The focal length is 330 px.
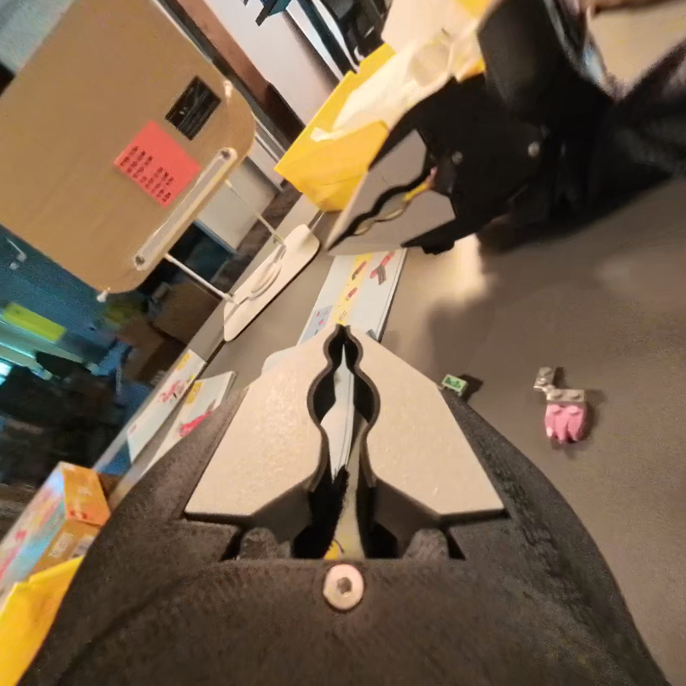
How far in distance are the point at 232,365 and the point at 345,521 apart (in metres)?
0.33

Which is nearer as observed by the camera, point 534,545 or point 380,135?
point 534,545

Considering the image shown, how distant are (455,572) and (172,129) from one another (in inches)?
23.09

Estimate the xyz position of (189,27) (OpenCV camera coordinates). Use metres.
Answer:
(-1.030, -2.104, 2.367)

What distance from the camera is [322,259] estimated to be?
49.0 centimetres

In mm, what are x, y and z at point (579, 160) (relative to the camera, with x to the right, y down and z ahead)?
(148, -113, 212)

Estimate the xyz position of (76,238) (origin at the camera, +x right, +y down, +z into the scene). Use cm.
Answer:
(-36.6, -14.1, 46.9)

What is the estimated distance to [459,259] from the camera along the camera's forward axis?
0.30m

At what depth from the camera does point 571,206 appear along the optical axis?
243 millimetres

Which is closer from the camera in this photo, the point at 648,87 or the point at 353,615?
the point at 353,615

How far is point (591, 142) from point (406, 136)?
0.11m

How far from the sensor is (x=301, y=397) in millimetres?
93

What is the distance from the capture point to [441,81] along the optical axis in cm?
39.7

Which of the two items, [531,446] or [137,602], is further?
[531,446]

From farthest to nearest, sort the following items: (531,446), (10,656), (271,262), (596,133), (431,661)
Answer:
(271,262), (10,656), (596,133), (531,446), (431,661)

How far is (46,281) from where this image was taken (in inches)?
167.31

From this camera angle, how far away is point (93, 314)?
455.1 centimetres

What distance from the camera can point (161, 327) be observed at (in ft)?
9.09

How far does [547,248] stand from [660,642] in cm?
22.2

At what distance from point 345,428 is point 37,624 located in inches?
12.19

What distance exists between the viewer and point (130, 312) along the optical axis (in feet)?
15.12

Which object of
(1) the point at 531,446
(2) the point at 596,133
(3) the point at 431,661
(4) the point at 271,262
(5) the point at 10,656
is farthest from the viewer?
(4) the point at 271,262

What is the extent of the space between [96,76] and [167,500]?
1.942 ft
